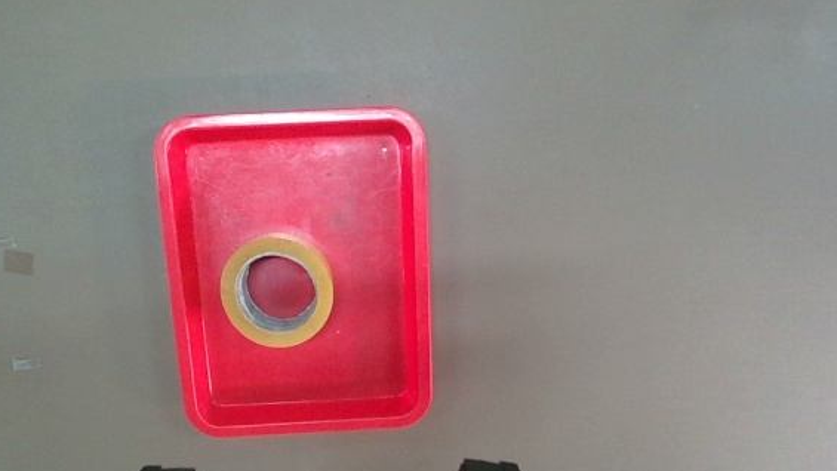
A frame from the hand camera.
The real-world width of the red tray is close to 26.8 centimeters.
